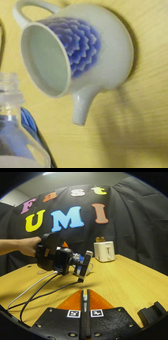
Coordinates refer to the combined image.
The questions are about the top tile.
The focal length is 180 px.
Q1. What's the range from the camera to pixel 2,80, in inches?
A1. 3.5 in, roughly.

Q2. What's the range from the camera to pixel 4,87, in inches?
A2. 3.5 in, roughly.

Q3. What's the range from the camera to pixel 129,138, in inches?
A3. 6.8 in, roughly.

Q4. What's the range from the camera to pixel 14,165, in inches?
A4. 3.0 in, roughly.

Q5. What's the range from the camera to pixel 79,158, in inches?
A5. 9.7 in, roughly.

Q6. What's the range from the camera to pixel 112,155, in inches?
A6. 7.6 in, roughly.

